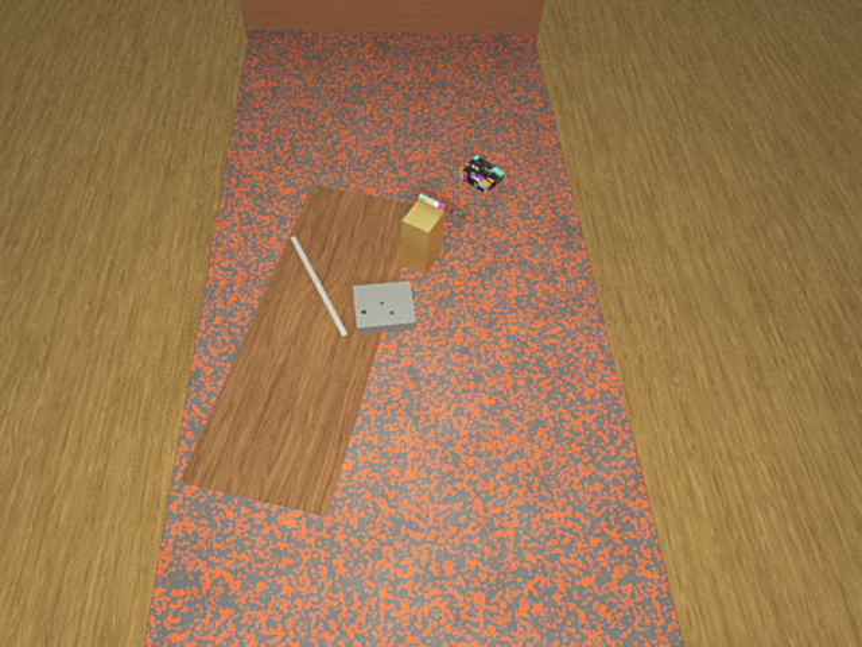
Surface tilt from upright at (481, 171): 90°
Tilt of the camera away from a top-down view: 33°
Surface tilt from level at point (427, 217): 1°
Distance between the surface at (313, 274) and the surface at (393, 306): 17.6 centimeters
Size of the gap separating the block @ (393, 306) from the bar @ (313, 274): 1.7 centimeters
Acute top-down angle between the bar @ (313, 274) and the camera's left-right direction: 62°
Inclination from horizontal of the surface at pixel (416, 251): 90°
